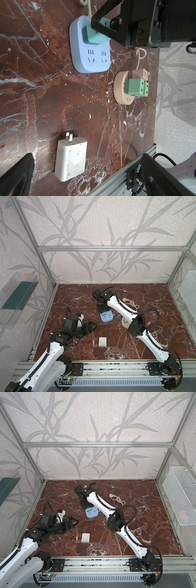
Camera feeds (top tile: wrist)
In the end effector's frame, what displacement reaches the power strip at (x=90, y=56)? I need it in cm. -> right: 0.6 / up: 5.9 / forward: 16.7
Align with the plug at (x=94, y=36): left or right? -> right
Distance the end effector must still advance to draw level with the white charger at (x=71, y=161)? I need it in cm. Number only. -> 6.5
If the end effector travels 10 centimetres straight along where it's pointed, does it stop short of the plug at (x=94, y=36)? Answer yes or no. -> yes
